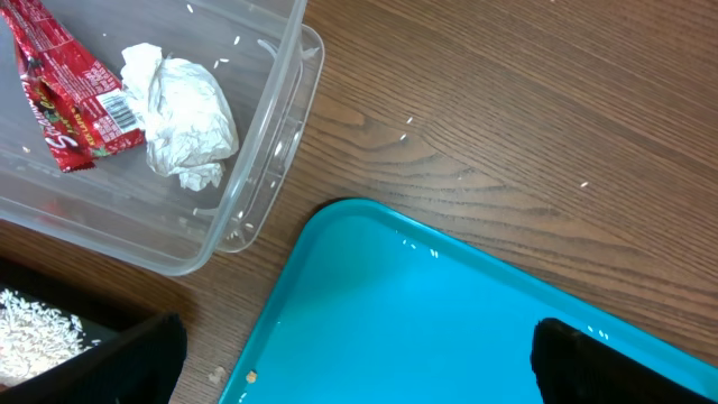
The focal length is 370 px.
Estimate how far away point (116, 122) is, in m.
0.24
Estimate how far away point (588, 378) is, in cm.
7.4
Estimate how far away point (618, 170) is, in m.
0.32
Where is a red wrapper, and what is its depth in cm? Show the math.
Pixel: (71, 85)
Edges: (25, 93), (97, 60)
Apparent size = sqrt((97 - 25)^2 + (93 - 60)^2) = 79 px
True size ≈ 5.2 cm
Depth = focal length * true size / apparent size = 370 * 5.2 / 79 = 24.4 cm
